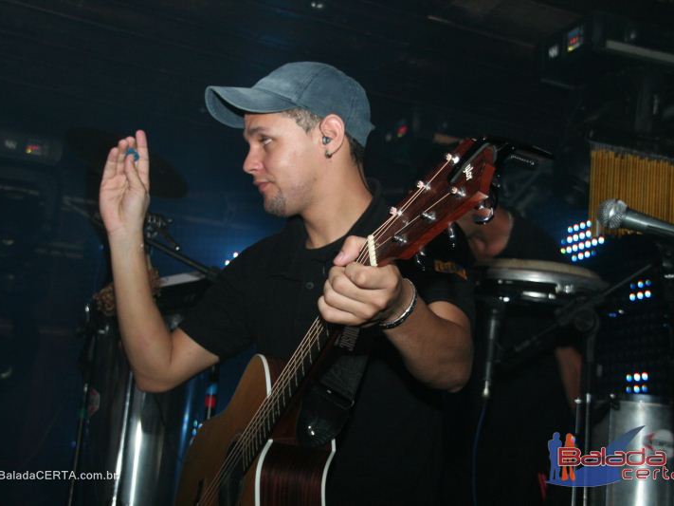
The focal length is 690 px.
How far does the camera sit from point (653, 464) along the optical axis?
280 centimetres

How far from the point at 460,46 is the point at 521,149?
4.48 m

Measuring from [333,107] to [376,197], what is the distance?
16.5 inches

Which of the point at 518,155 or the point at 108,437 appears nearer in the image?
the point at 518,155

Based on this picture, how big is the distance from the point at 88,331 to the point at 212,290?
2.11 meters

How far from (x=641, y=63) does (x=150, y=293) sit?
3672 millimetres

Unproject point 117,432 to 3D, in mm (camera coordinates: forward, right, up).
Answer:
(4311, -1371, -1117)

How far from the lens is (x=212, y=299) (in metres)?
2.97

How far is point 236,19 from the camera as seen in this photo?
5551 millimetres

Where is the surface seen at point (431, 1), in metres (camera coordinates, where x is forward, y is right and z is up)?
(5.10, 0.69, 1.84)

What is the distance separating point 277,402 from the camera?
87.6 inches

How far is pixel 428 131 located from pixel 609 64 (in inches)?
68.1

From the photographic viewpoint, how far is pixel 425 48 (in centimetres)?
576

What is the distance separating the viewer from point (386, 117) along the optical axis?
22.7 feet

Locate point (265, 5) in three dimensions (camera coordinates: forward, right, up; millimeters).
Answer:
(5328, -546, 1900)

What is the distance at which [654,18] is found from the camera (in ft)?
16.3

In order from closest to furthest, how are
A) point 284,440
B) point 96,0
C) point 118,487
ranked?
point 284,440
point 118,487
point 96,0

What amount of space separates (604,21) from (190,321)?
11.2ft

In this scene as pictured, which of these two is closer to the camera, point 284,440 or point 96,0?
point 284,440

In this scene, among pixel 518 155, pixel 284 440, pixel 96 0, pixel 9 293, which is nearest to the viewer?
pixel 518 155

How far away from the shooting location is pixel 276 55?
6012mm

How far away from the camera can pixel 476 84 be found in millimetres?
6267

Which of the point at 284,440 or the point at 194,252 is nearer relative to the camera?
the point at 284,440
